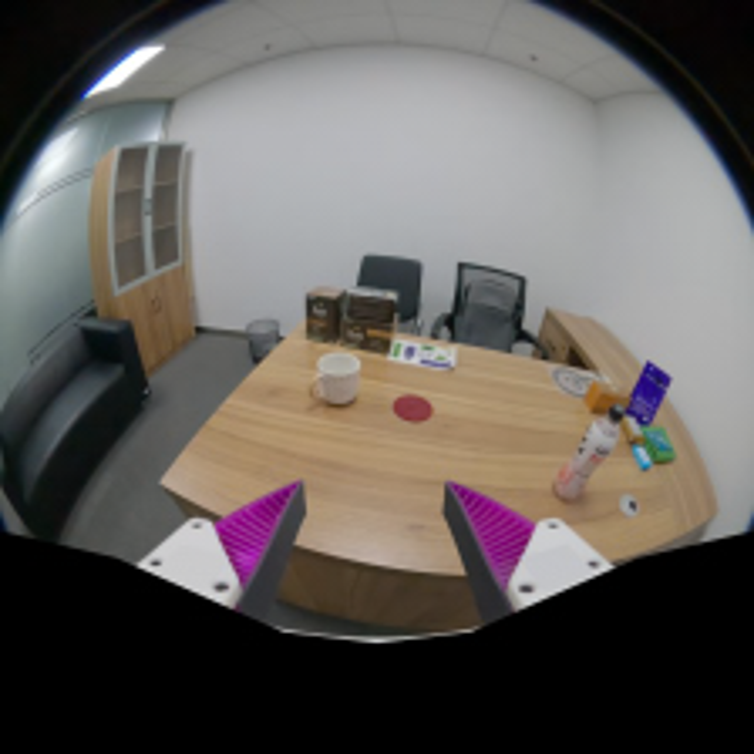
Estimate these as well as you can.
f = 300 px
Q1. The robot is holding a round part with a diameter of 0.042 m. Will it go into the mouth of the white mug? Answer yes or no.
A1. Yes

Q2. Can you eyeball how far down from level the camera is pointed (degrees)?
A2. 33

